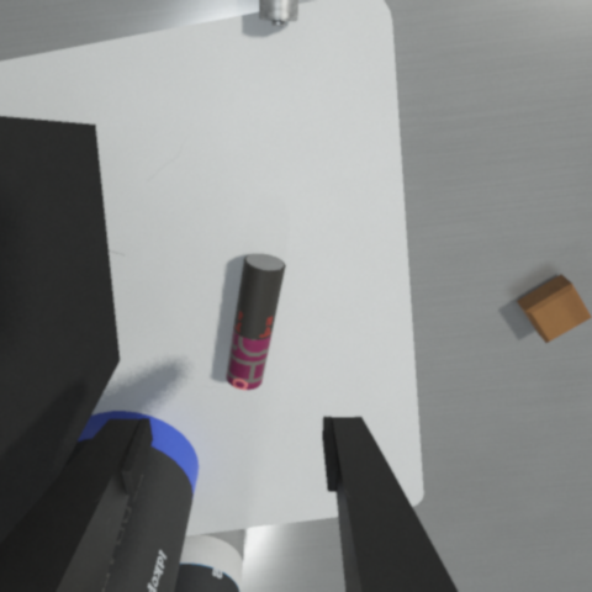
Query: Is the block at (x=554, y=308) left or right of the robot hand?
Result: right
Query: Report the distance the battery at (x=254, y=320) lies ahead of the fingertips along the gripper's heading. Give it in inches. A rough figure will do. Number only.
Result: 2
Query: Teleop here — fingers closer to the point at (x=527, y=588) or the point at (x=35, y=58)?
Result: point at (x=35, y=58)
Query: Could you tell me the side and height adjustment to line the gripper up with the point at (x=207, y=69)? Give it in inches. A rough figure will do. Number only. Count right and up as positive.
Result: [+0, +3]
